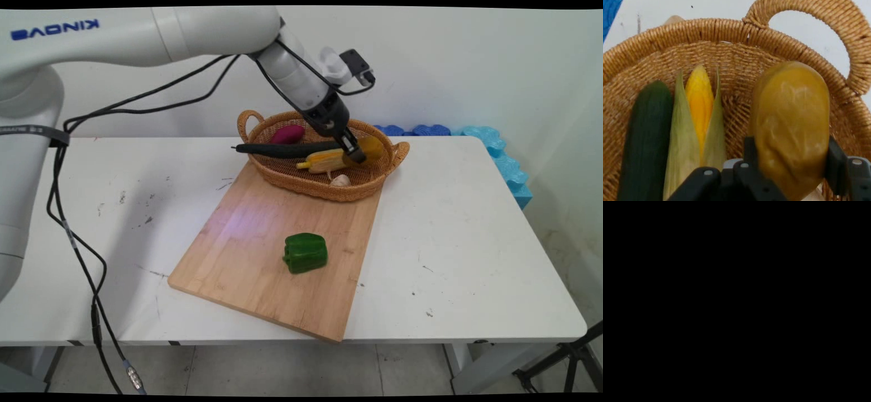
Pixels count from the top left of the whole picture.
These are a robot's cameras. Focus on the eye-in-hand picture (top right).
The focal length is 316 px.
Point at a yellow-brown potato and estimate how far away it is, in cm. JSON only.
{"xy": [791, 123], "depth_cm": 16.7}
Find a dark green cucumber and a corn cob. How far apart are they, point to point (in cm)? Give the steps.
Dark green cucumber: pixel (642, 160), depth ≈ 25.6 cm
Corn cob: pixel (698, 129), depth ≈ 24.9 cm
Offset across the image ≈ 5.2 cm
Depth offset = 25.6 − 24.9 = 0.7 cm
Distance = √(offset across the image² + depth offset²) = √(5.2² + 0.7²) = 5.2 cm
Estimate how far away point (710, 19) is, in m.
0.255
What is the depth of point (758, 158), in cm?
17.0
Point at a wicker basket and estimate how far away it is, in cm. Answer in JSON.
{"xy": [616, 49], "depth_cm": 25.9}
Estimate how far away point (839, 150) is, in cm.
16.9
